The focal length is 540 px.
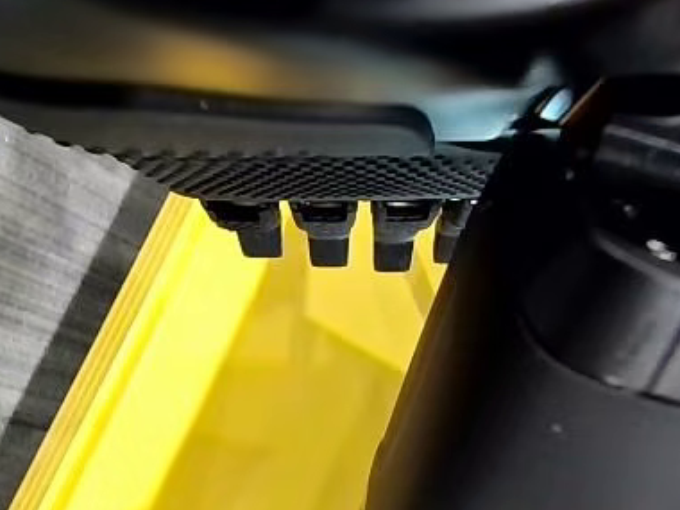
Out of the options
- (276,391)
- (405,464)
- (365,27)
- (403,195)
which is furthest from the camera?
(276,391)

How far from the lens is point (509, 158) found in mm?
65

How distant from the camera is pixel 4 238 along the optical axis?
1.846ft

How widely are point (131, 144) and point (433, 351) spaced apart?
0.152ft

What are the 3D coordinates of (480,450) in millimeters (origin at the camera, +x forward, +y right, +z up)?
(61, 17, -23)

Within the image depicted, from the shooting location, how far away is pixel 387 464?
0.074 meters

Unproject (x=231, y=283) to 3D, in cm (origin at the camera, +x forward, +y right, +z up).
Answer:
(50.2, -9.9, -2.8)

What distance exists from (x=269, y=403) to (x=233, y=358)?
0.059 metres

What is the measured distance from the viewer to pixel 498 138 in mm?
67

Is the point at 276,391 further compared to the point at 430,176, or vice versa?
the point at 276,391

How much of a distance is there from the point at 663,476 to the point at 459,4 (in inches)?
2.13

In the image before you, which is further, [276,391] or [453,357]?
[276,391]

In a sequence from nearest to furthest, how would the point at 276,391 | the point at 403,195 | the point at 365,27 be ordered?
1. the point at 365,27
2. the point at 403,195
3. the point at 276,391

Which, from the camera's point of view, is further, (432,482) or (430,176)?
(430,176)

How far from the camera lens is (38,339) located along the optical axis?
59.3cm

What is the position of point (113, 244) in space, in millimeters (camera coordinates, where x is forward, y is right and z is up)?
(635, -257, 10)

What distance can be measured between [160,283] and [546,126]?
0.432 metres

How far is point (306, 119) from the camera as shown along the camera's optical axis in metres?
0.062

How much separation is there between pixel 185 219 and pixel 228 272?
0.062 metres

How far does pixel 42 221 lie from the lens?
1.917ft

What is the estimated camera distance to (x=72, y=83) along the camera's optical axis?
59 millimetres

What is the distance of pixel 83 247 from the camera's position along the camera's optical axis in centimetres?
61.4

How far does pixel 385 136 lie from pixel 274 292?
0.472 m
